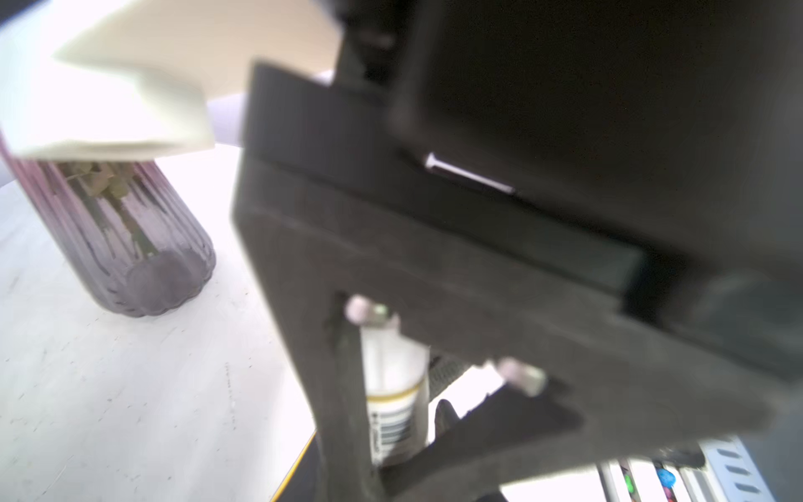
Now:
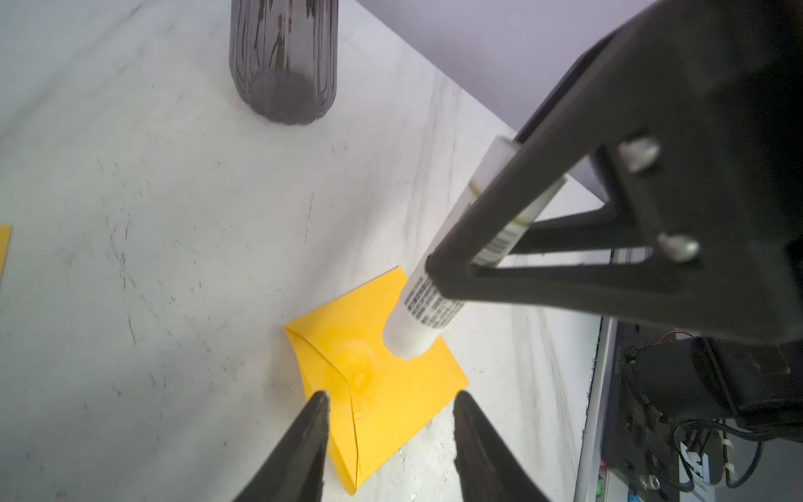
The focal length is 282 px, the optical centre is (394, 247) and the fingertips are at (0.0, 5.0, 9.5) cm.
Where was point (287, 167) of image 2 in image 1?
[191, 353]
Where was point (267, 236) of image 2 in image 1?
[190, 449]
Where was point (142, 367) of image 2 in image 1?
out of view
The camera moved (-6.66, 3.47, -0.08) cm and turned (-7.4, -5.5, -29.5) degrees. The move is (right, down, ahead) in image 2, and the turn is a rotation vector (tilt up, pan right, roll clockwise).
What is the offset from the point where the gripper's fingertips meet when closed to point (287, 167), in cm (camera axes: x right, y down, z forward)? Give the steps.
Same point in image 1: (191, 353)
Lens distortion: small
With the camera's turn undone = (191, 353) rotated by (7.4, 5.5, 29.5) degrees = (217, 213)
Parallax in x = 217 − 287 = -70 px
Pixels from centre = 217 − 394 = -177 px
Depth = (focal length × move right − pixels from centre × move ahead) / parallax = (282 × (-6.66) − (-177) × (-0.08)) / (-70) = (-1878.12 − 14.16) / (-70) = -1892.28 / (-70) = 27.0 cm
Right of the camera ≈ -10.2 cm
Down from the camera ≈ -7.2 cm
Offset = (right, down, depth) − fingertips = (-10.2, -7.2, 27.0) − (0.0, 5.0, 9.5) = (-10.2, -12.2, 17.5) cm
Between the fingers? no
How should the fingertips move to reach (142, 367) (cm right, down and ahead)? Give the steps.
Same point in image 1: out of view, so can't triangulate
Estimated depth ≈ 17.2 cm
Right of the camera ≈ -15.4 cm
Down from the camera ≈ 6.9 cm
Offset = (right, down, depth) − fingertips = (-15.4, 6.9, 17.2) − (0.0, 5.0, 9.5) = (-15.4, 1.9, 7.7) cm
Between the fingers? no
